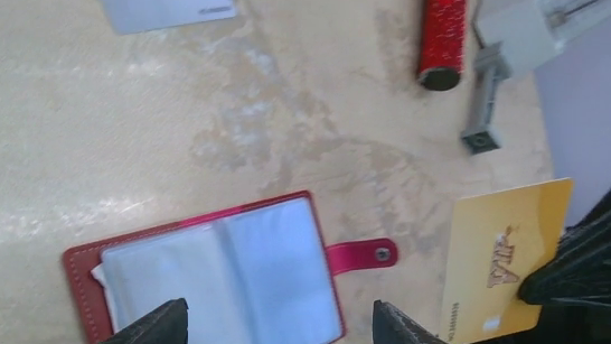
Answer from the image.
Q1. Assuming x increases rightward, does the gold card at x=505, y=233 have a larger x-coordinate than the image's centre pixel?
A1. Yes

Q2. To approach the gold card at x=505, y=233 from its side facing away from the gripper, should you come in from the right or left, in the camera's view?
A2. Right

